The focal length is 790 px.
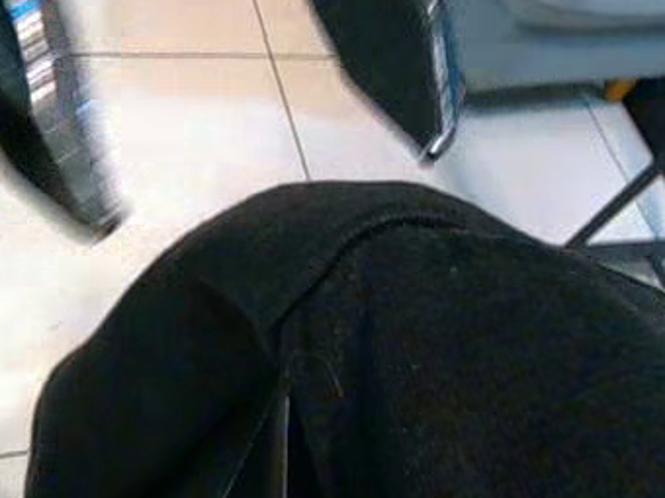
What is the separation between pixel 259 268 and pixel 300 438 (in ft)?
0.085

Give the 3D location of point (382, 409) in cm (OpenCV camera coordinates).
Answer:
(0.5, 1.6, 8.0)

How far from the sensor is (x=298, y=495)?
78 millimetres

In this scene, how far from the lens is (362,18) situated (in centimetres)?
14.7

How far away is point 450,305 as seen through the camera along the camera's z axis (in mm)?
87

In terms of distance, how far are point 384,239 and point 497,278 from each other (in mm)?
16

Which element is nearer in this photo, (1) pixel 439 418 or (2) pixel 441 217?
(1) pixel 439 418

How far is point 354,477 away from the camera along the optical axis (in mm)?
79

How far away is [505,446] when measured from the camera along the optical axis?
0.240ft

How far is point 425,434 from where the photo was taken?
0.076m

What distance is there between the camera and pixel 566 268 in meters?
0.090

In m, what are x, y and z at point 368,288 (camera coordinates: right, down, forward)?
(0.004, 0.005, 0.092)

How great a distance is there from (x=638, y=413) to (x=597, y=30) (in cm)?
101.2

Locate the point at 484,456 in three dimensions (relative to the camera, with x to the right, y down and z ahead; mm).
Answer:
(14, 19, 73)

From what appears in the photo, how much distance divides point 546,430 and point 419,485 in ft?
0.042

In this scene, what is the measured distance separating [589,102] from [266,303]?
1.320m

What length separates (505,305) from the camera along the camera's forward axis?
0.085 metres

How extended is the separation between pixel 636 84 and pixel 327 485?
142.2 cm

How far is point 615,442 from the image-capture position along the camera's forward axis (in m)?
0.070
